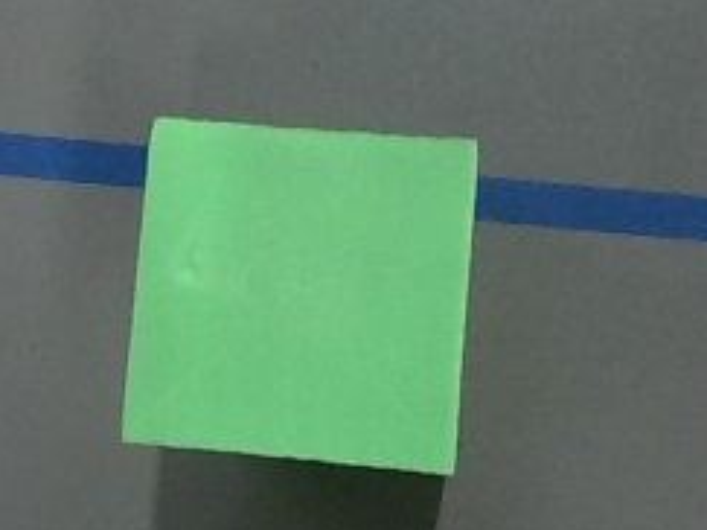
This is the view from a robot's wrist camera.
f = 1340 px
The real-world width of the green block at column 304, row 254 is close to 5.5 cm.
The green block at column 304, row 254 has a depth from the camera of 22.3 cm.
